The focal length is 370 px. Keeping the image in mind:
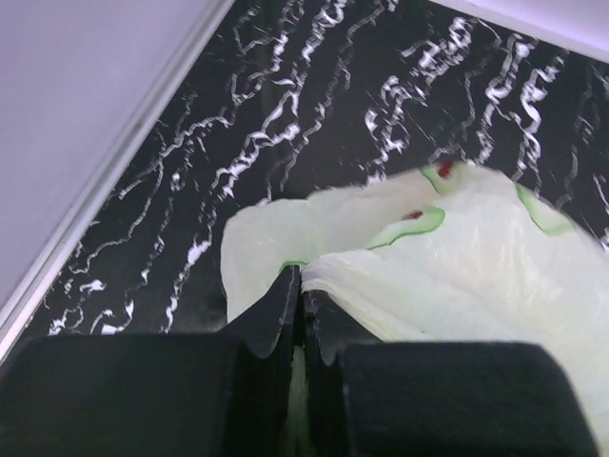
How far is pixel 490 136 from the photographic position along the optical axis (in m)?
0.406

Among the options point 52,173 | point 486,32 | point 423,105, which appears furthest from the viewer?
point 486,32

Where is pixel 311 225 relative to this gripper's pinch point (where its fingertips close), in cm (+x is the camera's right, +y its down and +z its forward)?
(0.7, -2.6, 21.4)

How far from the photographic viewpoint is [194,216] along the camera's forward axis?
0.373 metres

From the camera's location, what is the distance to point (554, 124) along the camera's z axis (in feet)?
1.351

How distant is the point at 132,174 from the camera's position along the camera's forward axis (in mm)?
385

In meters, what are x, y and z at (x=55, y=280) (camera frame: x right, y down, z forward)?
(-0.240, 0.046, 0.352)

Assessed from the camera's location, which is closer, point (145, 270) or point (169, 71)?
point (145, 270)

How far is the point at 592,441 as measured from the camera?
31 millimetres

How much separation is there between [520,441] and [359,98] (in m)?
0.423

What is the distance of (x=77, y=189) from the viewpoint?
1.242 ft

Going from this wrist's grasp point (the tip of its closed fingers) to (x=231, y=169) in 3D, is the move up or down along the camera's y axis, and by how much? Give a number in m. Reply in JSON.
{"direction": "up", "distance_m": 0.084}

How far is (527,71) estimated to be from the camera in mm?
432

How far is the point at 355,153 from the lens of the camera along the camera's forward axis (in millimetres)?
396

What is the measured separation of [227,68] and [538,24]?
0.380 meters

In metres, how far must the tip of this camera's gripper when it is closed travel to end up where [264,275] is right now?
0.204

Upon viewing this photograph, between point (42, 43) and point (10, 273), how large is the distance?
0.214 metres

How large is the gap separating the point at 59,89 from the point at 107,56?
0.063m

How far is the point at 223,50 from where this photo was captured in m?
0.432

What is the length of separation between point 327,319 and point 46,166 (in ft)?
1.237

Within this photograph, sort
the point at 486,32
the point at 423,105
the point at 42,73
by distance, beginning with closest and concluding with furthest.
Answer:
the point at 42,73 < the point at 423,105 < the point at 486,32

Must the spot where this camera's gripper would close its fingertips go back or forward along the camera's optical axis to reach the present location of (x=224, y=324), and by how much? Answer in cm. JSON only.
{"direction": "back", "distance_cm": 5.9}

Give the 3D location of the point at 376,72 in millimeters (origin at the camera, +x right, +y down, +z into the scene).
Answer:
(81, -184, 427)

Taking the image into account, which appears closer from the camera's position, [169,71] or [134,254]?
[134,254]

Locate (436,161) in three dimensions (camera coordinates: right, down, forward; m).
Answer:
(0.139, -0.075, 0.395)

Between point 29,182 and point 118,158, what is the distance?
0.083 metres
